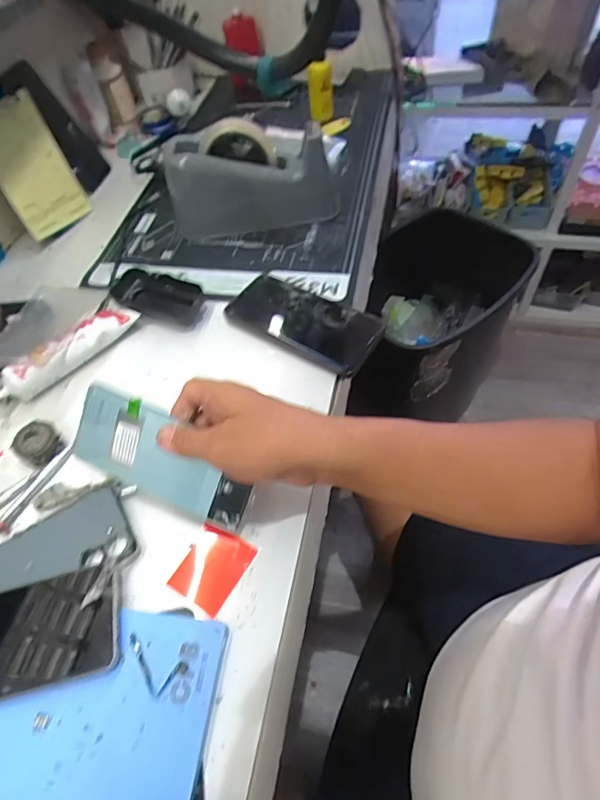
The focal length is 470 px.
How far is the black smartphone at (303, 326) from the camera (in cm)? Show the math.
Opposite edges: (242, 291), (370, 354)
Real size parallel to the image plane ≈ 15.5 cm
Size in the image = sqrt((370 - 242)^2 + (354 - 291)^2) = 143 px
Distance = focal length * real size / size in the image = 470 * 15.5 / 143 = 50.9 cm
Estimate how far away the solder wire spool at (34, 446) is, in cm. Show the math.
Opposite edges: (18, 457), (54, 426)
Real size parallel to the image plane ≈ 4.4 cm
Size in the image = sqrt((54 - 18)^2 + (457 - 426)^2) = 48 px
Distance = focal length * real size / size in the image = 470 * 4.4 / 48 = 43.1 cm
